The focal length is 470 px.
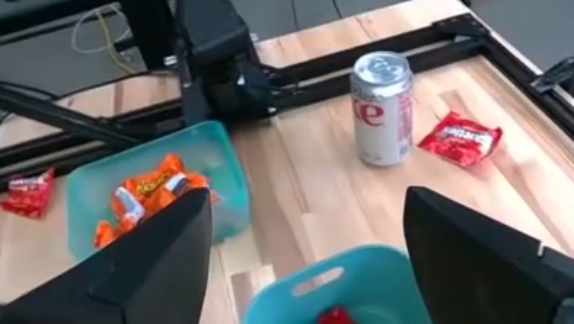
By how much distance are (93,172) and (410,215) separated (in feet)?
1.666

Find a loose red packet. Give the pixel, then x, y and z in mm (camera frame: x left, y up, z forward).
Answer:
[461, 137], at (-203, 29, 560)

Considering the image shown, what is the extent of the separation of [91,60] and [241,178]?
2.235 meters

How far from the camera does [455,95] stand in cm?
61.9

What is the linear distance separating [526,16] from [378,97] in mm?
2026

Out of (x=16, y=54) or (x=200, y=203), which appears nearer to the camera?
(x=200, y=203)

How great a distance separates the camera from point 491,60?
0.652 meters

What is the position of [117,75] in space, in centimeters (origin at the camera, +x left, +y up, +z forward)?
(83.9, 42.9, 227.7)

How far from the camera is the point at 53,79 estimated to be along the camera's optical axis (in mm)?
2355

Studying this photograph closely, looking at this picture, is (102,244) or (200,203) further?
(102,244)

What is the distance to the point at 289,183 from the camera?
0.560 m

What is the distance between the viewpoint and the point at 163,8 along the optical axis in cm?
95.9

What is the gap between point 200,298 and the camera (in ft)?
0.314

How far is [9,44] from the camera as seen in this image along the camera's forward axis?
2.713m

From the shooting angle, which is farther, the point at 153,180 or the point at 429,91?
the point at 429,91

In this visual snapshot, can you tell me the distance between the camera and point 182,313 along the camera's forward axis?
0.276 feet

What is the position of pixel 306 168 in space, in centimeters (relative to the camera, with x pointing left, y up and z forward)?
(-2.3, -0.7, 57.3)

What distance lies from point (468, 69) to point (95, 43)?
7.770ft
